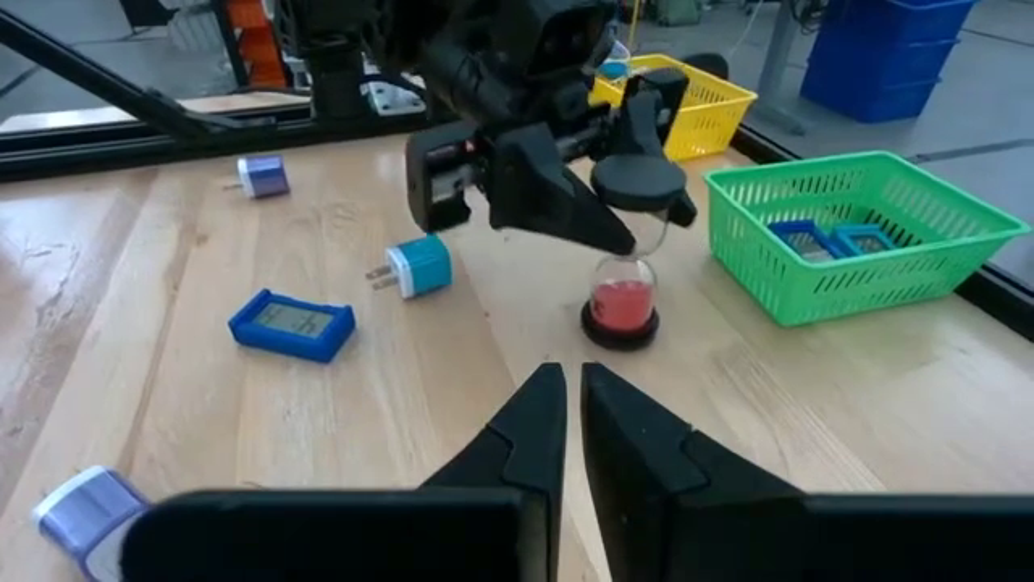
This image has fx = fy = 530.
If a cloth is pulled across the picture starting from the left edge, which gets covered first: the red-sand hourglass or the blue calculator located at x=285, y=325? -> the blue calculator
If you cut the picture in two and binned the half with the blue calculator, which half, right or left, did you bin? -> left
Reading across the image the way English is read, which one comes later, the blue-and-white plug or the red-sand hourglass? -> the red-sand hourglass
